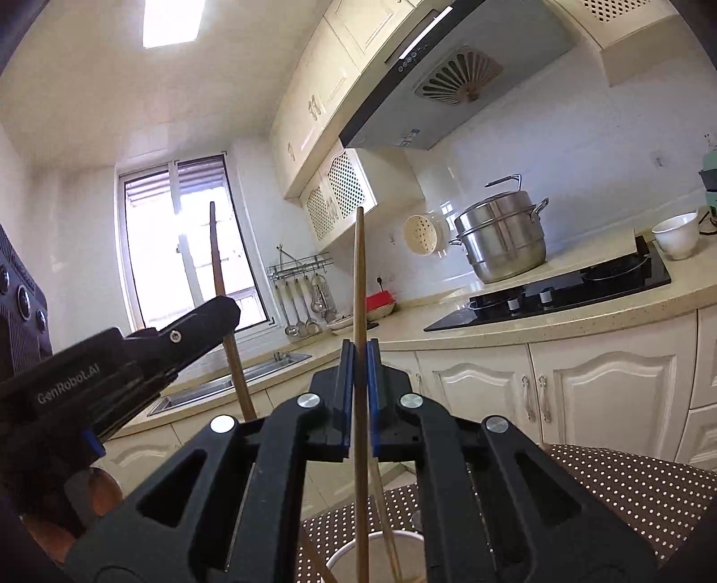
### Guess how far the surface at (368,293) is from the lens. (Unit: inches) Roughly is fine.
81 inches

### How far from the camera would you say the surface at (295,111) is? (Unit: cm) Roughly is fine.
140 centimetres

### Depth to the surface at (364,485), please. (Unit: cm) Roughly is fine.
10 centimetres

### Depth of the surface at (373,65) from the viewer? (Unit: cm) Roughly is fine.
85 centimetres

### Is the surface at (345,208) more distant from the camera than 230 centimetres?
No

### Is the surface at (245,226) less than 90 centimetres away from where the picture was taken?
No

